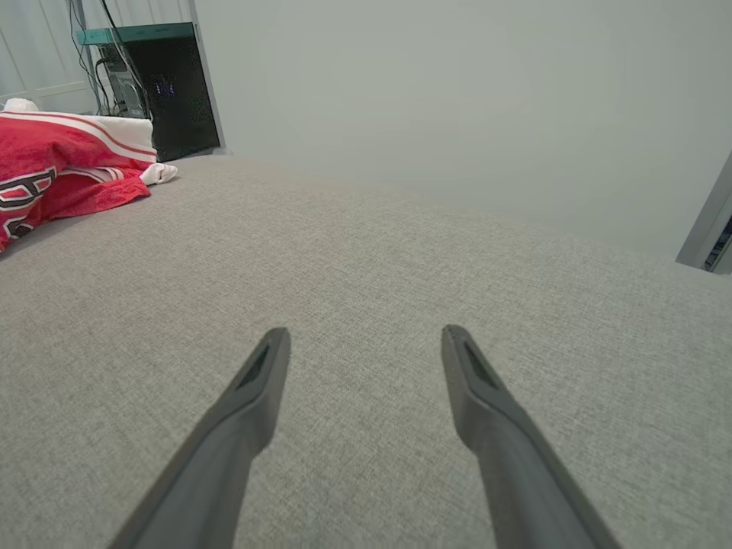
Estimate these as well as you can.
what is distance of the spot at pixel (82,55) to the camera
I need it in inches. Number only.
51.4
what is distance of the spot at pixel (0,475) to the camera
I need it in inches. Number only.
5.2
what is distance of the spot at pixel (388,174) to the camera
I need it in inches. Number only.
28.2
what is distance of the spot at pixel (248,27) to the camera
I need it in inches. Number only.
29.8
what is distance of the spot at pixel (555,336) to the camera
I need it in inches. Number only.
7.3
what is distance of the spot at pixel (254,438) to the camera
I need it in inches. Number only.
3.0
